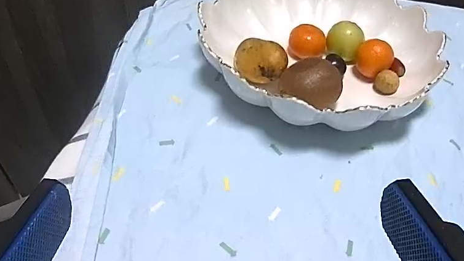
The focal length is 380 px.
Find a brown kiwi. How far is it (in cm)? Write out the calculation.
Location: (311, 80)
Endpoints: (284, 72), (342, 90)
Size in pixels = √((342 - 284)² + (90 - 72)²) = 61 px
Actual size ≈ 5.9 cm
Depth = focal length · actual size / size in pixels = 380 · 5.9 / 61 = 36.8 cm
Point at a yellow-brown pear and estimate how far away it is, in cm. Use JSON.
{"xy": [260, 60], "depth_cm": 37.4}
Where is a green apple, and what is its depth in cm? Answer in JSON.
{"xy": [344, 38], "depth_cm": 42.1}
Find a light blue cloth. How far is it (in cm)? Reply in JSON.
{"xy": [261, 240], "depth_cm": 27.0}
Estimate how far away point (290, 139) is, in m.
0.355
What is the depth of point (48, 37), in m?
0.580
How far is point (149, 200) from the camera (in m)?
0.297
